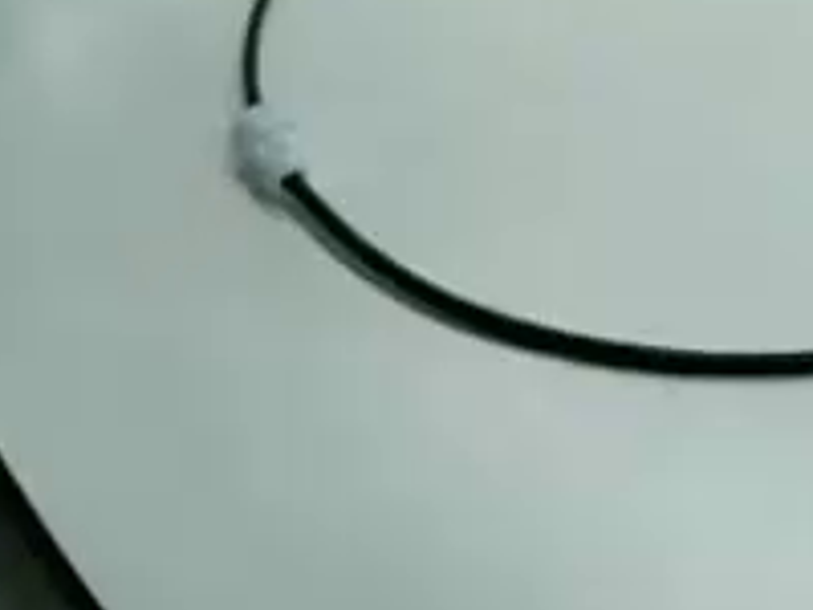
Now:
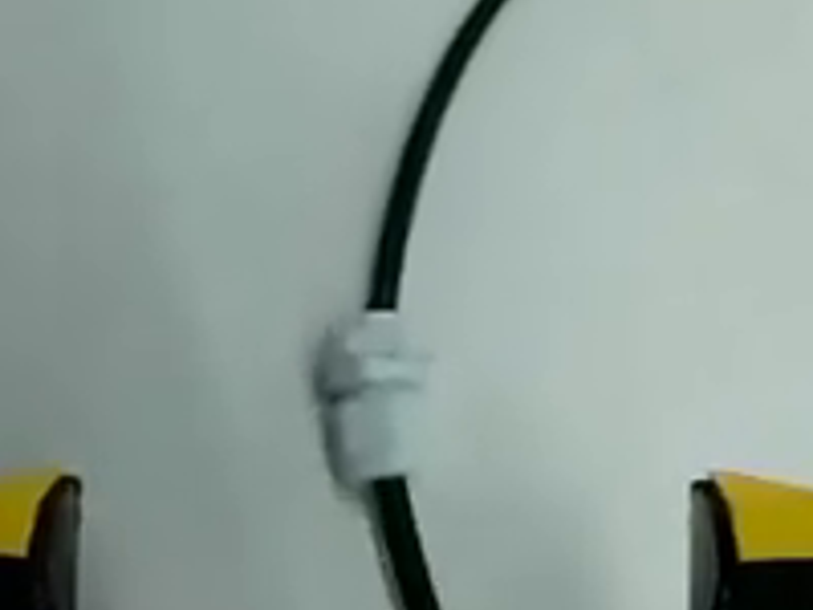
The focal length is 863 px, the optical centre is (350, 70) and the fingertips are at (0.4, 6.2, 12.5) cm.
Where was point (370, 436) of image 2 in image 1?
[273, 153]
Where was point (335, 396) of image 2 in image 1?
[245, 155]
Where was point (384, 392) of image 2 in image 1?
[274, 132]
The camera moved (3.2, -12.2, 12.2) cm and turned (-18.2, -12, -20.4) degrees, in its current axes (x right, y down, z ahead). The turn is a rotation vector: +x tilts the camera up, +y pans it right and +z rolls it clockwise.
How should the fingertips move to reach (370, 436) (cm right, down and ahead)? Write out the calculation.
Match in image 1: (273, 153)
Lens distortion: large, but it mostly cancels out here
With the camera's turn undone = (273, 153) rotated by (18.2, 12, 20.4) degrees = (477, -120)
Disparity in y = -120 - 436 = -556 px
Pixels from centre = -120 - 70 = -190 px
Depth = (focal length * move down - pixels from centre * move ahead) / disparity = (863 * (-12.2) - (-190) * 12.2) / (-556) = (-10528.6 - (-2318)) / (-556) = -8210.6 / (-556) = 14.8 cm
Right of the camera ≈ 0.4 cm
Down from the camera ≈ 6.6 cm
From the fingertips = (right, down, depth) - fingertips = (0.4, 6.6, 14.8) - (0.4, 6.2, 12.5) = (0.0, 0.4, 2.3) cm
Between the fingers? no
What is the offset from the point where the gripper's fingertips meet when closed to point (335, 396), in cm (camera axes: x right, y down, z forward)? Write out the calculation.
Match in image 1: (245, 155)
Lens distortion: large, but it mostly cancels out here
With the camera's turn undone = (245, 155) rotated by (18.2, 12, 20.4) degrees = (450, -128)
Disparity in y = -128 - 396 = -524 px
Pixels from centre = -128 - 70 = -198 px
Depth = (focal length * move down - pixels from centre * move ahead) / disparity = (863 * (-12.2) - (-198) * 12.2) / (-524) = (-10528.6 - (-2415.6)) / (-524) = -8113 / (-524) = 15.5 cm
Right of the camera ≈ -0.3 cm
Down from the camera ≈ 6.1 cm
From the fingertips = (right, down, depth) - fingertips = (-0.3, 6.1, 15.5) - (0.4, 6.2, 12.5) = (-0.7, -0.1, 3.0) cm
Between the fingers? no
